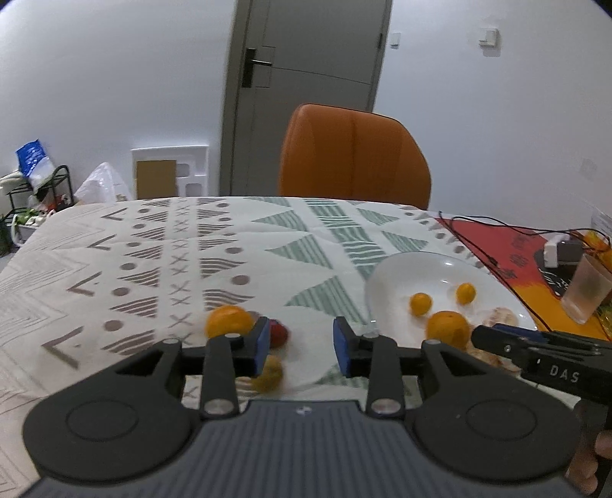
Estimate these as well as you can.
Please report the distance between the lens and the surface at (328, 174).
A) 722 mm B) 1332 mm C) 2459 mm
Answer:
A) 722 mm
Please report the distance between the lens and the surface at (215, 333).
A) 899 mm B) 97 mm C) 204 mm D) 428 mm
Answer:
C) 204 mm
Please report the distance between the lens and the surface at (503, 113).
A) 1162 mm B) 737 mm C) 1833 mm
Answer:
B) 737 mm
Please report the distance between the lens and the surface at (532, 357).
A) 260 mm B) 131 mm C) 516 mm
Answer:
B) 131 mm
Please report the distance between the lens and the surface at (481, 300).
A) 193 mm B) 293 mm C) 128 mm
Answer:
B) 293 mm
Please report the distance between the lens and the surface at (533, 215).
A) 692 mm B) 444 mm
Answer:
A) 692 mm
